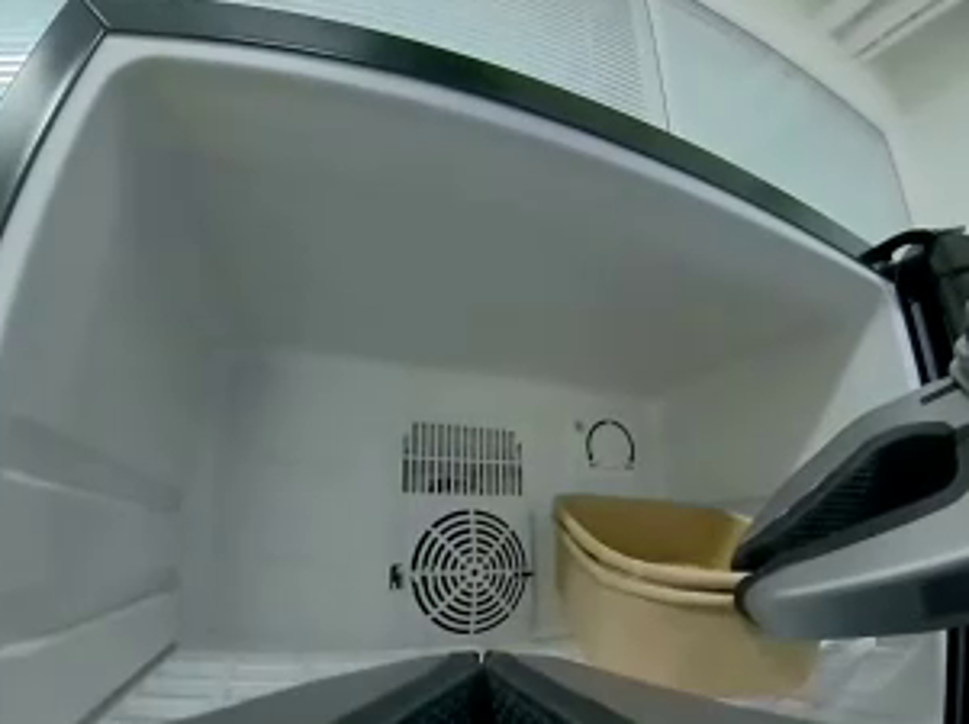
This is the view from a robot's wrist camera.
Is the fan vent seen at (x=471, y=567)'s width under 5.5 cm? No
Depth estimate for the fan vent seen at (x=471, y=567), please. The range from the camera to the fan vent seen at (x=471, y=567) is 31.4 cm.
